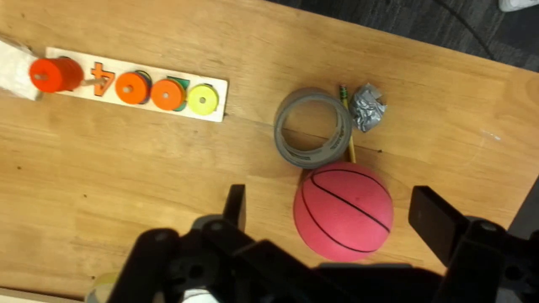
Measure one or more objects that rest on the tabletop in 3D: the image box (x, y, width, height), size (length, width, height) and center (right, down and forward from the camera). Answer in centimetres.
wooden number stacking toy: [29, 48, 199, 74]; [21.9, 5.4, 5.0]; [-16.4, -7.7, 37.0] cm
gray duct tape roll: [274, 88, 78, 81]; [9.3, 9.0, 4.4]; [5.2, -3.2, 38.2] cm

